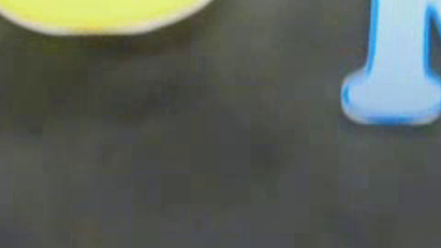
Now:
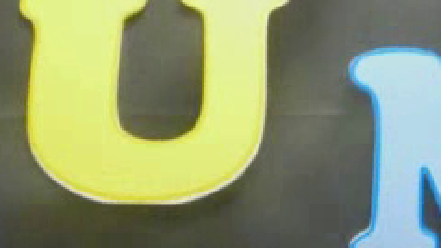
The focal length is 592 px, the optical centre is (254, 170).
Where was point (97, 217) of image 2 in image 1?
[47, 58]
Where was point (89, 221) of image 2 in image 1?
[39, 64]
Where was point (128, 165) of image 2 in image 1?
out of view
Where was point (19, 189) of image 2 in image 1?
out of view
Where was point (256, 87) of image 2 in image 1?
out of view
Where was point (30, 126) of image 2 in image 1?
out of view
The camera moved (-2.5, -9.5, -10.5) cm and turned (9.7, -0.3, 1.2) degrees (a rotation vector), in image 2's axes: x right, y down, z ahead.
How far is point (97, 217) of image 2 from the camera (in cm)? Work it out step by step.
Match in image 1: (47, 58)
Lens distortion: too large to triangulate
Estimated depth ≈ 72.0 cm
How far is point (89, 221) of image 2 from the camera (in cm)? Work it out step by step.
Match in image 1: (39, 64)
Lens distortion: too large to triangulate
Estimated depth ≈ 71.9 cm
